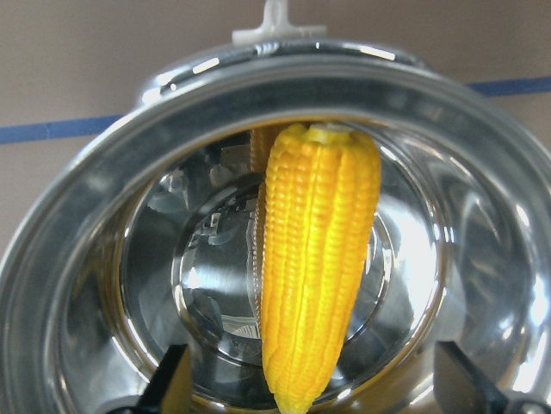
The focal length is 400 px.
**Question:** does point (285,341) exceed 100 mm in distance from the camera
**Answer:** Yes.

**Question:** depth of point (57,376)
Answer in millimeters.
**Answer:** 149 mm.

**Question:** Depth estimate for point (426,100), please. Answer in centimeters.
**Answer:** 13 cm.

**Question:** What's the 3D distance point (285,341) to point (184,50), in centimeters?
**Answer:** 17 cm.

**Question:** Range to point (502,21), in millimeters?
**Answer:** 249 mm.

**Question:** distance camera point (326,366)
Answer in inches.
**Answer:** 8 in.

